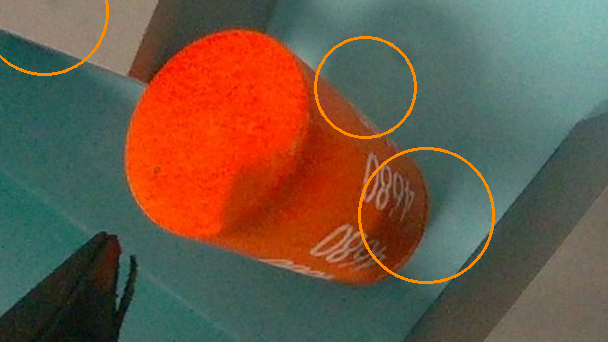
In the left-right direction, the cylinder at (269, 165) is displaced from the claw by 0.015 meters to the left.
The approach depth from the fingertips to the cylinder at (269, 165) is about 0.013 meters.
